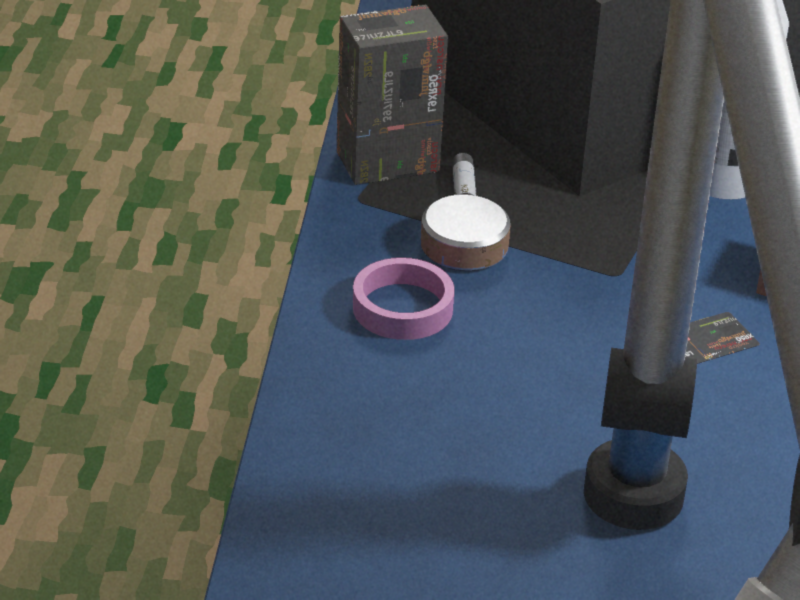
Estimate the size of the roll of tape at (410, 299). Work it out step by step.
Actual size ≈ 9.2 cm
Endpoints: (353, 299), (453, 299)
Size in pixels = 453 − 353 = 100 px
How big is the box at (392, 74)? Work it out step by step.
Actual size ≈ 17.2 cm
Endpoints: (389, 179), (394, 9)
Size in pixels = √((394 − 389)² + (179 − 9)²) = 170 px
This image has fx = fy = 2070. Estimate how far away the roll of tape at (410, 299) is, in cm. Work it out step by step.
Depth = focal length × actual size / size in pixels = 2070 × 9.2 / 100 = 190.4 cm
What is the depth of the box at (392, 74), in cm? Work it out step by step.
Depth = focal length × actual size / size in pixels = 2070 × 17.2 / 170 = 209.4 cm
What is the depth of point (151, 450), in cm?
271.1
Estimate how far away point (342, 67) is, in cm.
205.0
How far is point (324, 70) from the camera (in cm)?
348.5
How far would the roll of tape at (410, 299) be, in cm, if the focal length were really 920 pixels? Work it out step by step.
Depth = focal length × actual size / size in pixels = 920 × 9.2 / 100 = 84.6 cm
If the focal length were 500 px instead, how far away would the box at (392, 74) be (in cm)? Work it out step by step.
Depth = focal length × actual size / size in pixels = 500 × 17.2 / 170 = 50.6 cm
